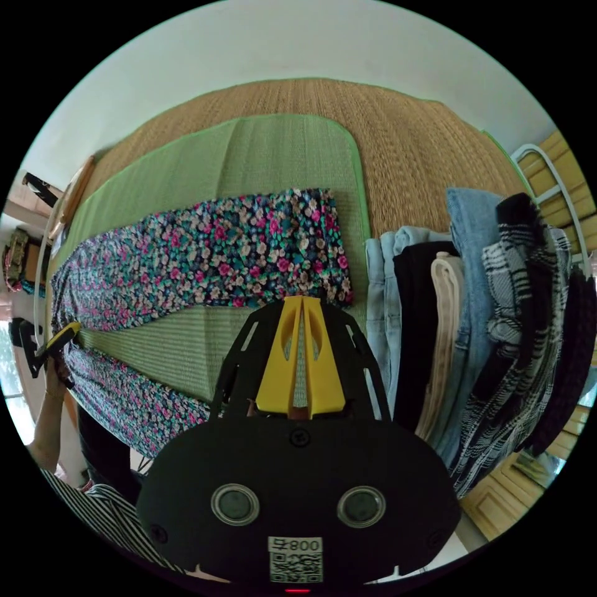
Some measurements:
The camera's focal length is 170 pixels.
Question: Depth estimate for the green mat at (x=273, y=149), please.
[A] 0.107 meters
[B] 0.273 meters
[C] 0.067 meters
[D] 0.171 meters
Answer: [D]

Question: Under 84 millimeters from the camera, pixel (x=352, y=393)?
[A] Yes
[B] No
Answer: [A]

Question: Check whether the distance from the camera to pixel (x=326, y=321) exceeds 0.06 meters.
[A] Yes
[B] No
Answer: [A]

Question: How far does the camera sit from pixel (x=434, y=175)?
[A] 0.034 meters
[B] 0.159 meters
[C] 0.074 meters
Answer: [B]

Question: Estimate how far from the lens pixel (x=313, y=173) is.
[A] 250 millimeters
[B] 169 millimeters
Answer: [B]

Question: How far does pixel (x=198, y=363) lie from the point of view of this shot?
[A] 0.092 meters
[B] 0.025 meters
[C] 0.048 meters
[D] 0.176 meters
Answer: [D]

